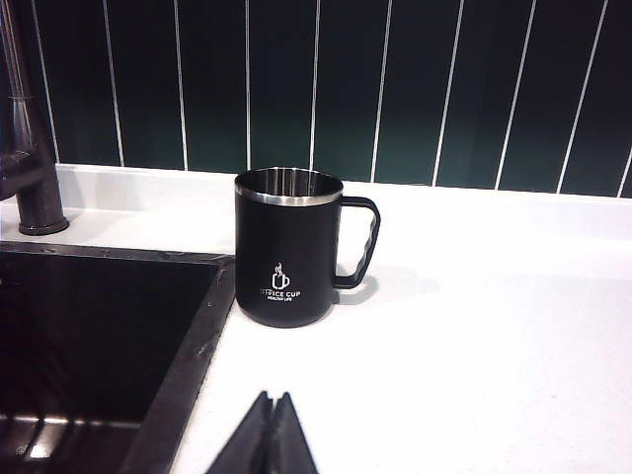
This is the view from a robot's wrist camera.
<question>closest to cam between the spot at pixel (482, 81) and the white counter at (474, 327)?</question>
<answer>The white counter at (474, 327).</answer>
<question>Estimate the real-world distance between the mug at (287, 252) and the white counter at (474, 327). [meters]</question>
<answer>0.171 meters.</answer>
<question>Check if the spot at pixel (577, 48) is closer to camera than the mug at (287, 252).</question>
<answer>Nope.</answer>
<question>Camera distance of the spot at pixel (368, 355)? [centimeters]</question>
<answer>33.0 centimeters.</answer>
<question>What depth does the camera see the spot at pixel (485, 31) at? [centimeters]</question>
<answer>49.8 centimeters.</answer>
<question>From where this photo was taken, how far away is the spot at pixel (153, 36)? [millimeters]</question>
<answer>503 millimeters.</answer>
